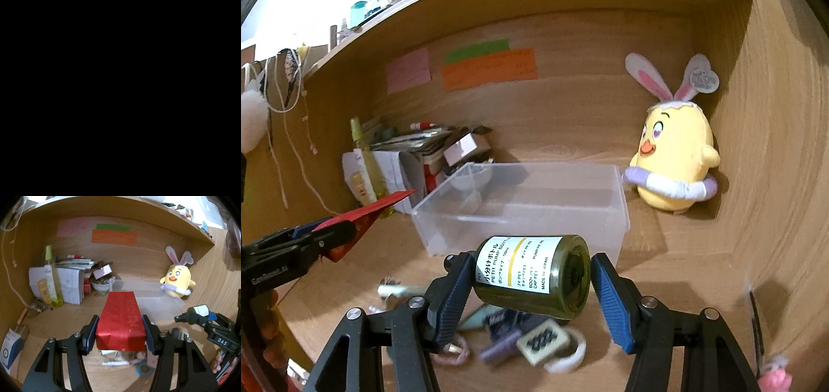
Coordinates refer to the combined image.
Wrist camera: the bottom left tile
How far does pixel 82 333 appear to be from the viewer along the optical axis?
0.077m

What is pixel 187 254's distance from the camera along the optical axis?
38.7 cm

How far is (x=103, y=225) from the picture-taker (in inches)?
12.74

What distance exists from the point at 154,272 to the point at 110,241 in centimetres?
29.0

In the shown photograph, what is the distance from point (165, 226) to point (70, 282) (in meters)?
0.485

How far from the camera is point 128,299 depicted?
6.33 inches

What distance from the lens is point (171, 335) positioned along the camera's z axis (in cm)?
22.0

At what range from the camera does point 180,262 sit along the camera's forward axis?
0.408m

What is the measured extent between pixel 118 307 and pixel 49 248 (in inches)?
10.28

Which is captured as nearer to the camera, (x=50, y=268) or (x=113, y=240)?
(x=50, y=268)

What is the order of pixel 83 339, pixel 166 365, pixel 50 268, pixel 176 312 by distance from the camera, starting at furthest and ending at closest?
pixel 176 312, pixel 50 268, pixel 83 339, pixel 166 365

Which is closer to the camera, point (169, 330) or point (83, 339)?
point (83, 339)

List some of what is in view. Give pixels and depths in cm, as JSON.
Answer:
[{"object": "wooden desk", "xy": [60, 327], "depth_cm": 21.9}]

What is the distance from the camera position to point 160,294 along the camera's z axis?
0.425 m

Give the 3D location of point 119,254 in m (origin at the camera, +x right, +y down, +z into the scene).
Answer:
(-0.005, -0.183, 0.410)

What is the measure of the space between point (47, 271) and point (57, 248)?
0.654ft

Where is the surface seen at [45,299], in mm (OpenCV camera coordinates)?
(-277, 21, 260)

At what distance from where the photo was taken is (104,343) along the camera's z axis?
3.39 inches
